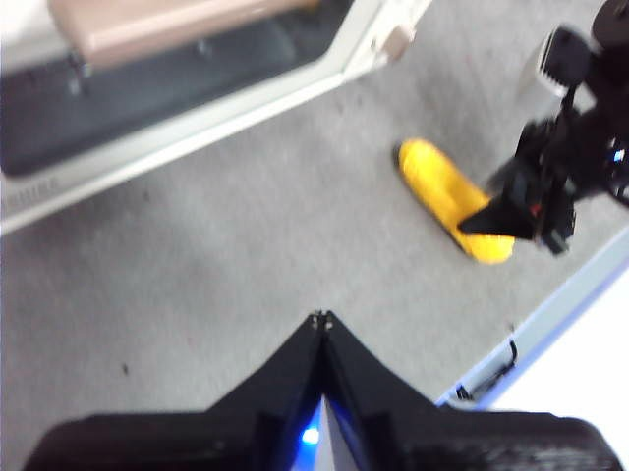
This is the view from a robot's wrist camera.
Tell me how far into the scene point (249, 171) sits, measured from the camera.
about 14.6 in
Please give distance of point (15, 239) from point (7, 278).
about 1.0 in
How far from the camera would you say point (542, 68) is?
about 12.3 in
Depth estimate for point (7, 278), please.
about 11.4 in
